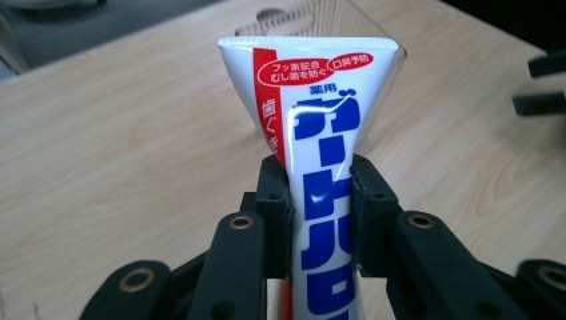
Seen from the camera, of point (549, 170) and the white toothpaste tube located at (319, 146) the further one is point (549, 170).
Point (425, 208) sits 27 centimeters from the camera.
The picture puts point (403, 96) at a depth of 35 centimeters.
Point (8, 142) appears at a camera distance of 31 centimeters.
Measured from the camera, point (325, 216) is 9 centimeters away.
